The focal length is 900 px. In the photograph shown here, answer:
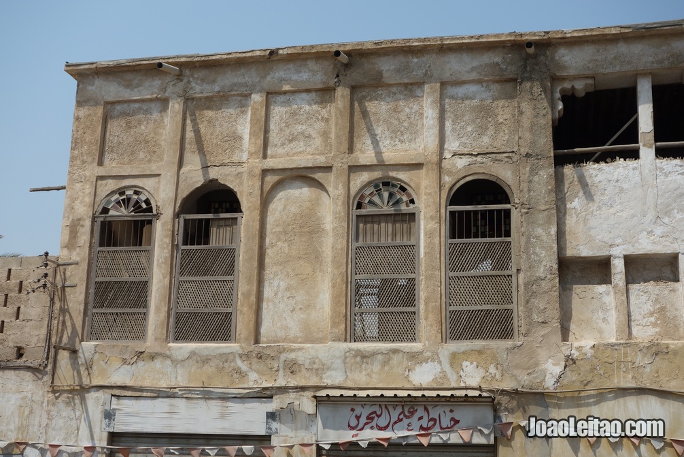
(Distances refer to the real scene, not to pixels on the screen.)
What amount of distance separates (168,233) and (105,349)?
1830mm

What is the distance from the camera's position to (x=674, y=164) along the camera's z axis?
11758 millimetres

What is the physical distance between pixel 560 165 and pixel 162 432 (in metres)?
6.49

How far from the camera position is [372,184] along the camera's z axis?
41.0 ft

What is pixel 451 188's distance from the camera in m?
12.3

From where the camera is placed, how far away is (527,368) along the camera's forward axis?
11406 millimetres

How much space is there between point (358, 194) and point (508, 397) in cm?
339

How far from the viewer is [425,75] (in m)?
12.6

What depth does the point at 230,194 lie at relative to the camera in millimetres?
14383

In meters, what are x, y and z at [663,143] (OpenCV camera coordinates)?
(4.28, -1.13, 12.01)

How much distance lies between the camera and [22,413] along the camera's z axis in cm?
1277

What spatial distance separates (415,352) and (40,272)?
559 cm

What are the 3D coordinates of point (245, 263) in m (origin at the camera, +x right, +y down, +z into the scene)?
(-1.35, 0.48, 12.55)

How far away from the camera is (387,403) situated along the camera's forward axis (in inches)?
455

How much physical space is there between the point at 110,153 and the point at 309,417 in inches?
196

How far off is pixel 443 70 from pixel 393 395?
4.52 meters

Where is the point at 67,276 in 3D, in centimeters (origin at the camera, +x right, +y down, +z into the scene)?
(-398, 69, 1311)

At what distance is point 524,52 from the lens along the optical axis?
40.7 feet
